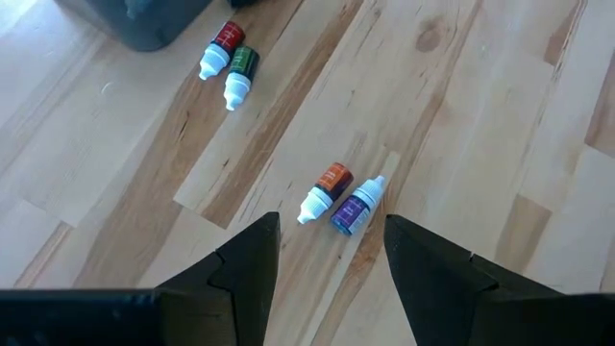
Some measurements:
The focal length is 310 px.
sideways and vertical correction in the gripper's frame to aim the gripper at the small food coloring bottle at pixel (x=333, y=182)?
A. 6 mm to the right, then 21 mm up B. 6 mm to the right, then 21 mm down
B.
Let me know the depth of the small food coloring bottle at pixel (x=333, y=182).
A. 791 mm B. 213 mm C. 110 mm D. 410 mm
B.
